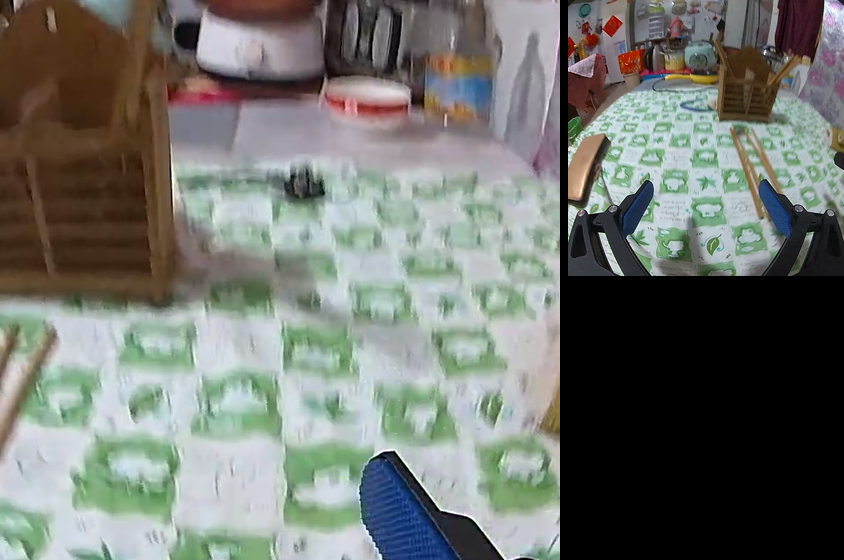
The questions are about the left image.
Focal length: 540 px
how about the spot at (427,285), is it farther than 0.3 m from the camera Yep
Give me the direct distance from the spot at (60,200) to the spot at (436,204). 0.35 m
How far back from the lens is the spot at (3,401)? 0.25 m
How far is the spot at (68,445) away from the spot at (427,285)? 0.26 m
The spot at (355,465) — depth? 0.23 m
Which has the larger distance to the camera, the spot at (60,200) or the spot at (436,204)? The spot at (436,204)
Give the depth of the spot at (68,445) relative to the camera. 0.23 m
what's the real distance the spot at (3,401) to the spot at (550,255) 0.43 m
